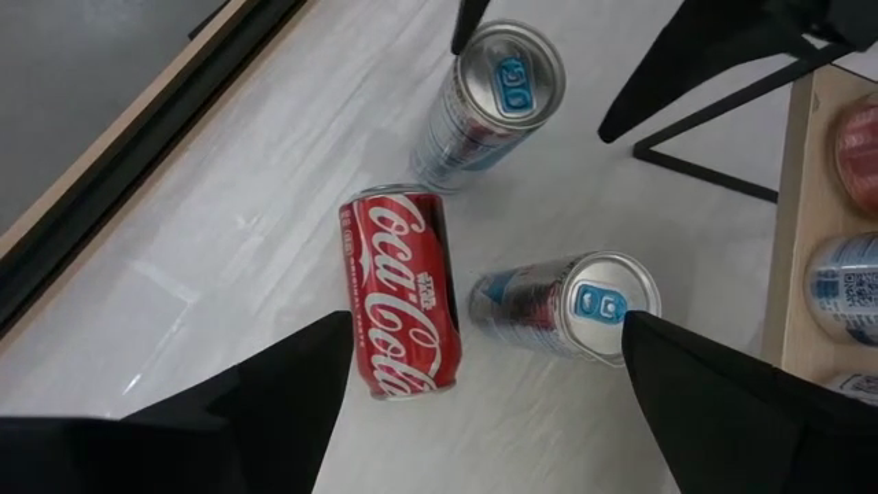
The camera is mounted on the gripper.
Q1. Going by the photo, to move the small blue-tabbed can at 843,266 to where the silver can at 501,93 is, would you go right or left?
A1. Left

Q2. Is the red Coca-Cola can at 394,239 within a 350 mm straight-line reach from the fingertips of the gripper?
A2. Yes

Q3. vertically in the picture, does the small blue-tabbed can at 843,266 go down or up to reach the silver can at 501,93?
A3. Up

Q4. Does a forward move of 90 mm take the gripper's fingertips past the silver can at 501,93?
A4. No

